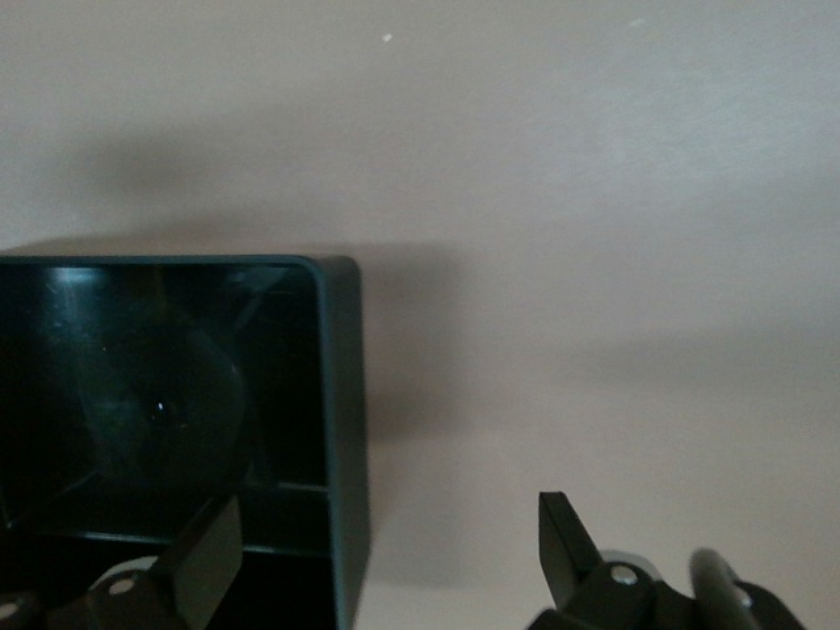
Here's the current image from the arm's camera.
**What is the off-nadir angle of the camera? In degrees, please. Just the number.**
14

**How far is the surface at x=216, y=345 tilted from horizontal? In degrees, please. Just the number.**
1

